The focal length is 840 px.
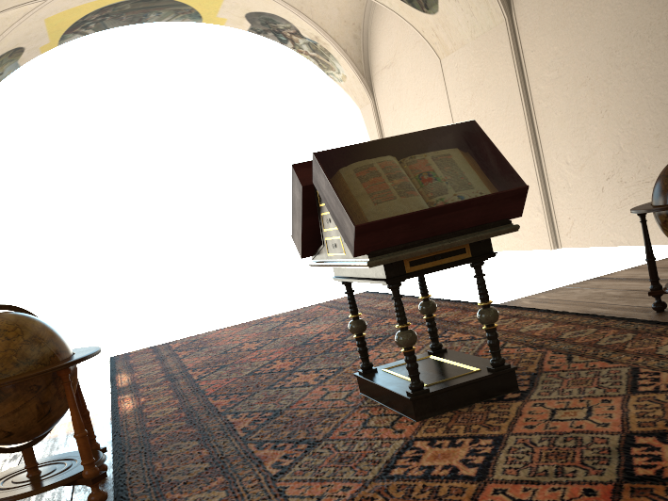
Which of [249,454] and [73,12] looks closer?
[249,454]

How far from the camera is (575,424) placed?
15.7ft

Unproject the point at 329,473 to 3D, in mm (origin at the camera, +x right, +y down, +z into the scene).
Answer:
(-28, 1339, 4955)

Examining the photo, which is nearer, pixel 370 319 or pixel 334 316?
pixel 370 319

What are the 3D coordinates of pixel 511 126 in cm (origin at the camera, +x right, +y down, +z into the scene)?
(331, -230, 1565)

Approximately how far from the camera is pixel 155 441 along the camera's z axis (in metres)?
6.89

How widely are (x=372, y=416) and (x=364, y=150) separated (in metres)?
1.93

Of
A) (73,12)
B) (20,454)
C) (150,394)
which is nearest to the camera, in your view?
(20,454)

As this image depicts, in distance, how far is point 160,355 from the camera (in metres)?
12.5

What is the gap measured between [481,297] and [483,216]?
23.8 inches

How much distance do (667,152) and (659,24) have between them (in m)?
1.74

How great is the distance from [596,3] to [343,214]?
8814 millimetres

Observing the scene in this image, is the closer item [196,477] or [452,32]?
[196,477]

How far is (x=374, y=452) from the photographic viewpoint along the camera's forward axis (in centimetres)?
516

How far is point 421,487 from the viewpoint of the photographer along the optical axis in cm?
435

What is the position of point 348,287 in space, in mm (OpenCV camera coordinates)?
(116, 305, 6789)

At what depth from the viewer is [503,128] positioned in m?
15.9

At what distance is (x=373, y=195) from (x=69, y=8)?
16.2 m

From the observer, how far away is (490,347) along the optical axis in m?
5.86

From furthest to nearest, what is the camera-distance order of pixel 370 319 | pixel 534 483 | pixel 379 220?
1. pixel 370 319
2. pixel 379 220
3. pixel 534 483

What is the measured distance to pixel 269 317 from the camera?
46.9ft

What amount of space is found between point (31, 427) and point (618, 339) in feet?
14.8

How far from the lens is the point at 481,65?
53.2 feet
